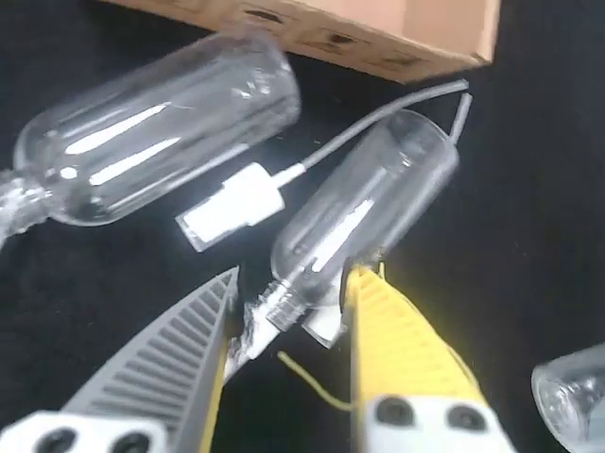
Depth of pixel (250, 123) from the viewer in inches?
6.6 inches
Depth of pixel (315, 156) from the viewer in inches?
8.5 inches
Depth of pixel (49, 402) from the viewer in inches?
7.0 inches
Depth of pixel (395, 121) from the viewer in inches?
8.0 inches
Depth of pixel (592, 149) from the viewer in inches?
12.0 inches
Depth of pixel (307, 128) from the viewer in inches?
8.4 inches
